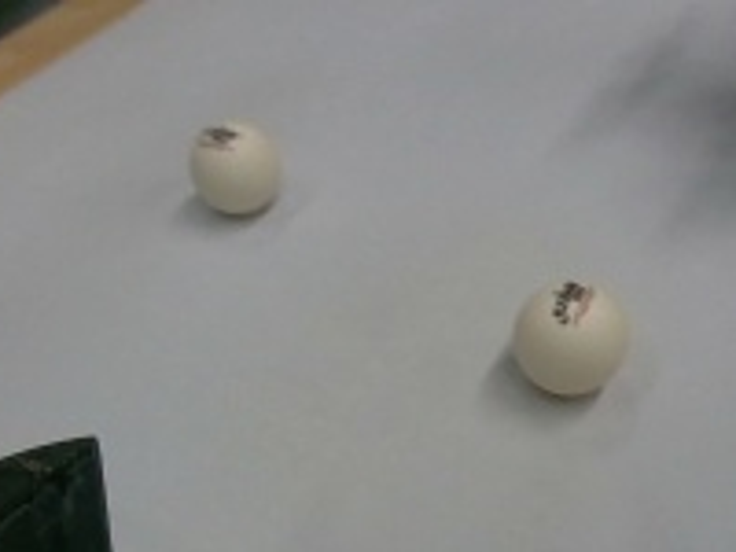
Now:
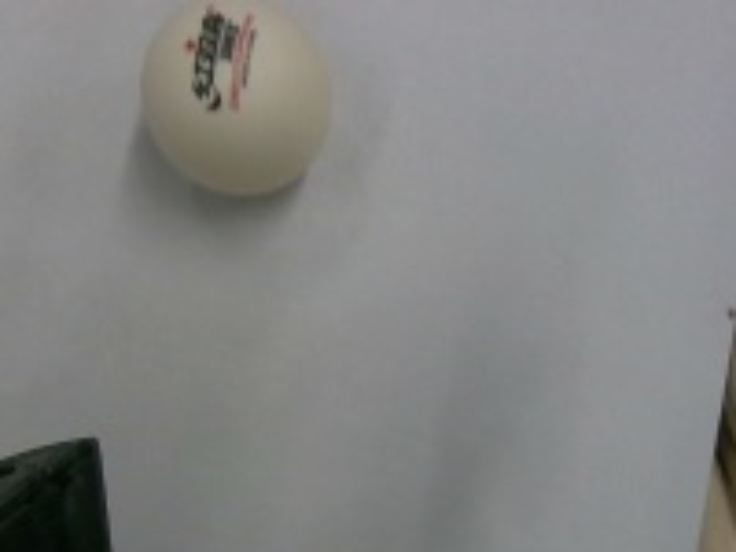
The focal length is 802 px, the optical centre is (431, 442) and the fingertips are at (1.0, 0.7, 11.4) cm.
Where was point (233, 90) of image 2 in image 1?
[577, 315]
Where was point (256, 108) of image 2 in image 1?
[587, 330]
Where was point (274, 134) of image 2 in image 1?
[590, 354]
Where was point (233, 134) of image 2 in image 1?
[569, 341]
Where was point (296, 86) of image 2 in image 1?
[611, 332]
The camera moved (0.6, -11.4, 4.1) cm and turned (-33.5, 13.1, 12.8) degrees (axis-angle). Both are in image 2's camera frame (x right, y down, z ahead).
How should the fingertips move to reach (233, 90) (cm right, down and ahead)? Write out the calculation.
Same point in image 1: (577, 315)
Lens distortion: small
With the camera's turn undone = (577, 315) rotated by (33.5, -13.1, -12.8) degrees = (297, -304)
Shift in y = -304 - 90 = -394 px
Pixels from centre = -304 - 442 = -746 px
Depth = (focal length * move down - pixels from centre * move ahead) / shift = (802 * (-11.4) - (-746) * 4.1) / (-394) = (-9142.8 - (-3058.6)) / (-394) = -6084.2 / (-394) = 15.4 cm
Right of the camera = (x - centre x) * depth / focal length = (233 - 431) * 15.4 / 802 = -3.8 cm
Down from the camera = (y - centre y) * depth / focal length = (90 - 442) * 15.4 / 802 = -6.8 cm
From the fingertips = (right, down, depth) - fingertips = (-3.8, -6.8, 15.4) - (1.0, 0.7, 11.4) = (-4.8, -7.5, 4.0) cm
Would the fingertips close on that exact spot? no
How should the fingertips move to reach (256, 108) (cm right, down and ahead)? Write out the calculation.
Same point in image 1: (587, 330)
Lens distortion: small
With the camera's turn undone = (587, 330) rotated by (33.5, -13.1, -12.8) degrees = (315, -280)
Shift in y = -280 - 108 = -388 px
Pixels from centre = -280 - 442 = -722 px
Depth = (focal length * move down - pixels from centre * move ahead) / shift = (802 * (-11.4) - (-722) * 4.1) / (-388) = (-9142.8 - (-2960.2)) / (-388) = -6182.6 / (-388) = 15.9 cm
Right of the camera = (x - centre x) * depth / focal length = (256 - 431) * 15.9 / 802 = -3.5 cm
Down from the camera = (y - centre y) * depth / focal length = (108 - 442) * 15.9 / 802 = -6.6 cm
From the fingertips = (right, down, depth) - fingertips = (-3.5, -6.6, 15.9) - (1.0, 0.7, 11.4) = (-4.5, -7.3, 4.5) cm
Would the fingertips close on that exact spot? no
